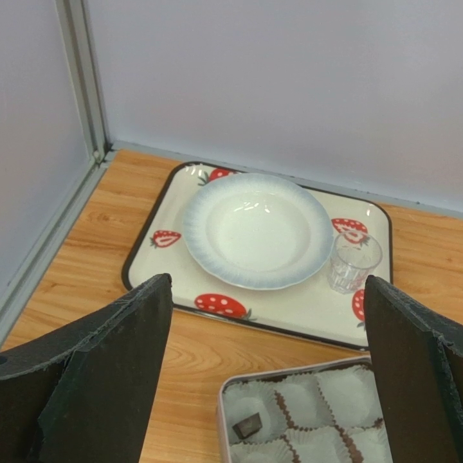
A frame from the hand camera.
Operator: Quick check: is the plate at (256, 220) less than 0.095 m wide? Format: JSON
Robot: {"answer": false}
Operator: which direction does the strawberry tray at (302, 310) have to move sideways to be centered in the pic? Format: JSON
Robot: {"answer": "left"}
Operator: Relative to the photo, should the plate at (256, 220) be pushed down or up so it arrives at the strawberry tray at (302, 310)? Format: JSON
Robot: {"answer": "down"}
